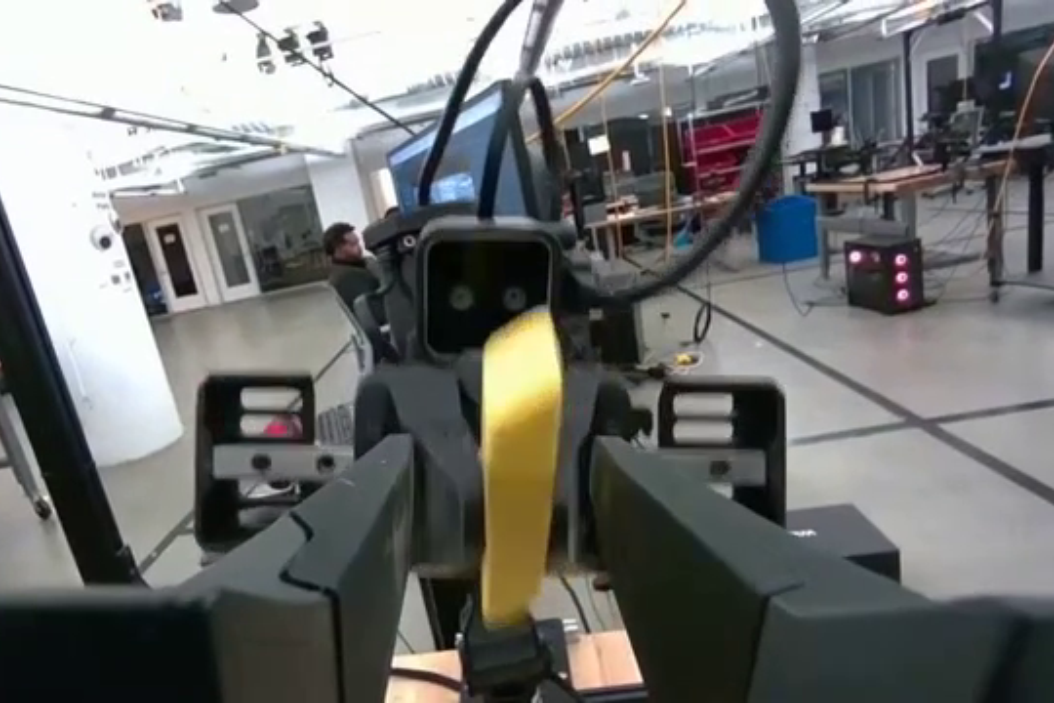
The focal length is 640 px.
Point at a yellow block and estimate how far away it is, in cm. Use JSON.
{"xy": [524, 377], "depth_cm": 11.1}
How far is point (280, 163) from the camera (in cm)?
521.7
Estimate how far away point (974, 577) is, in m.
1.88
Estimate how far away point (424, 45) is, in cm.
488.8
